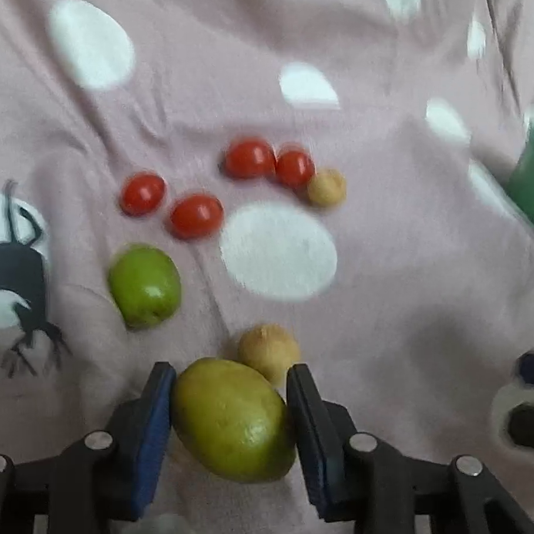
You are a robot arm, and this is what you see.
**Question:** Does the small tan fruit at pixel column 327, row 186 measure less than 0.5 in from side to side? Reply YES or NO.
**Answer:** NO

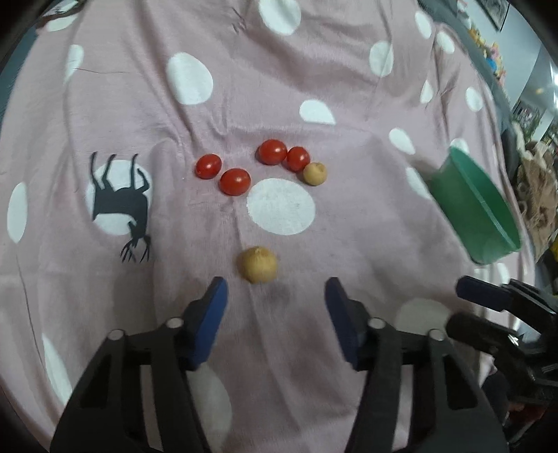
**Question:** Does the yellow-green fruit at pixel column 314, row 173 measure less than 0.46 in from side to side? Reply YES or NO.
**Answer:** NO

